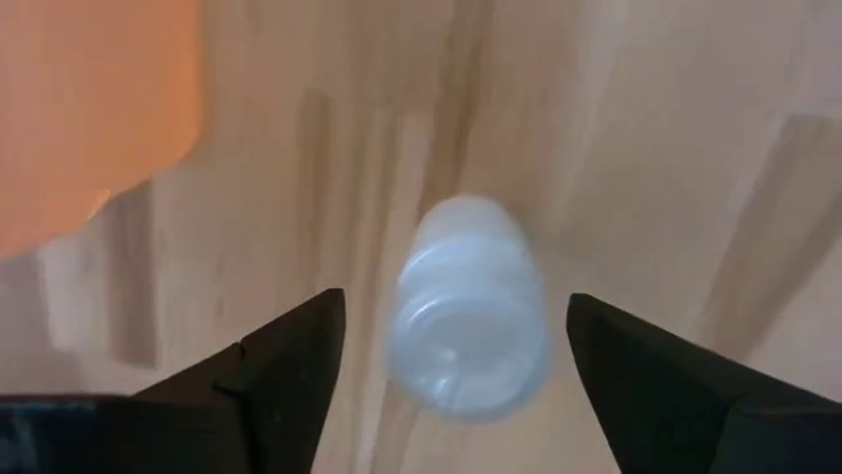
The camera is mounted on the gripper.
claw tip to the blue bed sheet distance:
Not in view.
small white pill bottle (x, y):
(469, 316)
